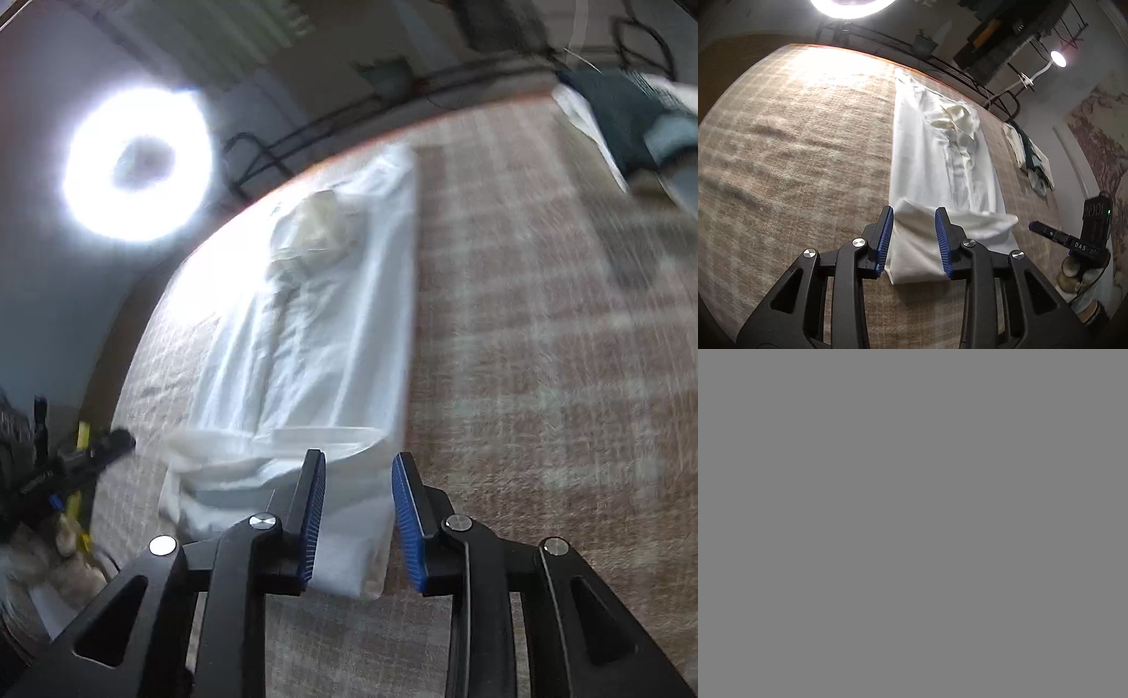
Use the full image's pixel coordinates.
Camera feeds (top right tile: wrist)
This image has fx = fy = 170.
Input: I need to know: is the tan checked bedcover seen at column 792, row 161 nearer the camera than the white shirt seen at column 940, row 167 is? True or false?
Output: True
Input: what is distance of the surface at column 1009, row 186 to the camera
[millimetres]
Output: 335 mm
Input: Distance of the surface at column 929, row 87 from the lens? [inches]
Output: 15.5 in
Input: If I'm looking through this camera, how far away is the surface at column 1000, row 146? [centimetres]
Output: 41.7 cm
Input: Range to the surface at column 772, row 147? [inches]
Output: 5.8 in
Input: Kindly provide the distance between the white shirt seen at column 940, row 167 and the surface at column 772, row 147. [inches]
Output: 9.2 in
